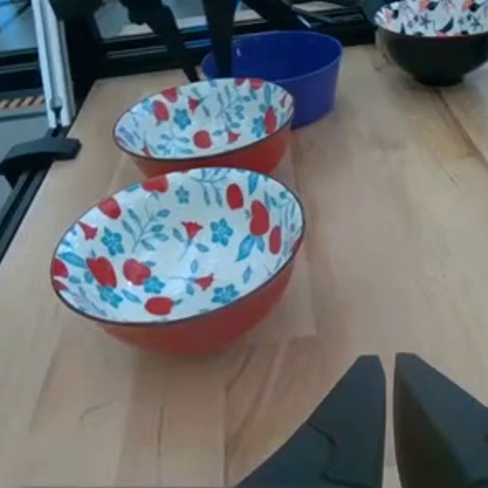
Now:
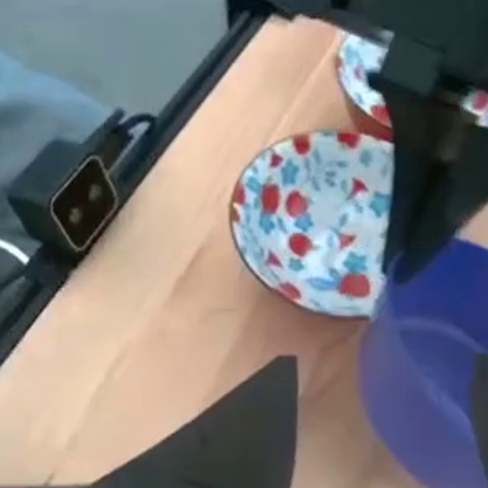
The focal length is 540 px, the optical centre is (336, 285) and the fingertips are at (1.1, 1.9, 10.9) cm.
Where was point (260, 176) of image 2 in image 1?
[78, 250]
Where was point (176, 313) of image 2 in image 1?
[47, 432]
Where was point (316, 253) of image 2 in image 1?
[181, 305]
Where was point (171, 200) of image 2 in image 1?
[0, 341]
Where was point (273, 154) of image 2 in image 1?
[84, 226]
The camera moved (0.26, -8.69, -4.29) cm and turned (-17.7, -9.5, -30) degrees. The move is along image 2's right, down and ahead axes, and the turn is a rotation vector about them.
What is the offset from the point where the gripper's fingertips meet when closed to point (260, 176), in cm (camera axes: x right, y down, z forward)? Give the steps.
In image 1: (78, 250)
Lens distortion: small
Without the rotation = (78, 250) rotated by (17.7, 9.5, 30) degrees = (254, -23)
Shift in y = -23 − 176 = -199 px
Pixels from centre = -23 − 285 = -308 px
Depth = (focal length × move down − pixels from centre × move ahead) / shift = (540 × (-8.69) − (-308) × (-4.29)) / (-199) = (-4692.6 − 1321.32) / (-199) = -6013.92 / (-199) = 30.2 cm
Right of the camera = (x − centre x) × depth / focal length = (260 − 336) × 30.2 / 540 = -4.3 cm
Down from the camera = (y − centre y) × depth / focal length = (176 − 285) × 30.2 / 540 = -6.1 cm
From the fingertips = (right, down, depth) − fingertips = (-4.3, -6.1, 30.2) − (1.1, 1.9, 10.9) = (-5.4, -8.0, 19.3) cm
If I closed now, would that point be between the fingertips? no
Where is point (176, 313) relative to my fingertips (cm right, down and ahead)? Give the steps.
In image 1: (47, 432)
Lens distortion: small
Without the rotation = (47, 432) rotated by (17.7, 9.5, 30) degrees = (159, 135)
Shift in y = 135 − 313 = -178 px
Pixels from centre = 135 − 285 = -150 px
Depth = (focal length × move down − pixels from centre × move ahead) / shift = (540 × (-8.69) − (-150) × (-4.29)) / (-178) = (-4692.6 − 643.5) / (-178) = -5336.1 / (-178) = 30.0 cm
Right of the camera = (x − centre x) × depth / focal length = (176 − 336) × 30.0 / 540 = -8.9 cm
Down from the camera = (y − centre y) × depth / focal length = (313 − 285) × 30.0 / 540 = 1.6 cm
From the fingertips = (right, down, depth) − fingertips = (-8.9, 1.6, 30.0) − (1.1, 1.9, 10.9) = (-10.0, -0.3, 19.1) cm
If I closed now, would that point be between the fingertips? no
